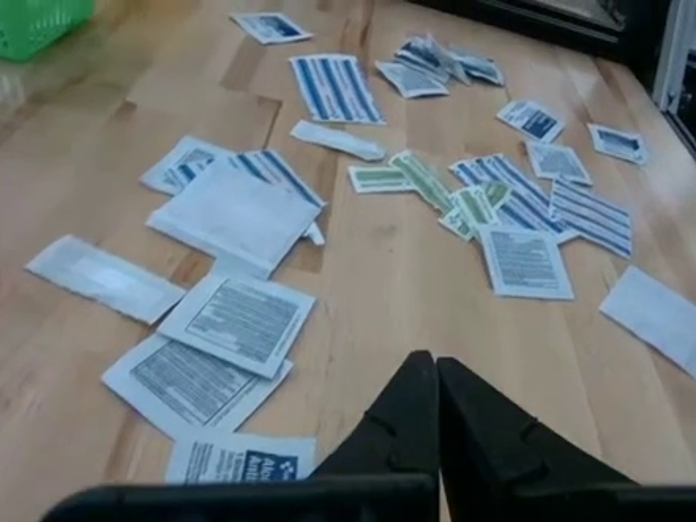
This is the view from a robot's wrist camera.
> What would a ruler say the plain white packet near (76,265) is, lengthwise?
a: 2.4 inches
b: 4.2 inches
a
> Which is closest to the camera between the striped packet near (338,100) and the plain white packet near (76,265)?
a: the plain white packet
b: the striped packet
a
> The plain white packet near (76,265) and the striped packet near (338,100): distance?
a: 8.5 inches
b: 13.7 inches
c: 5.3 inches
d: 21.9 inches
a
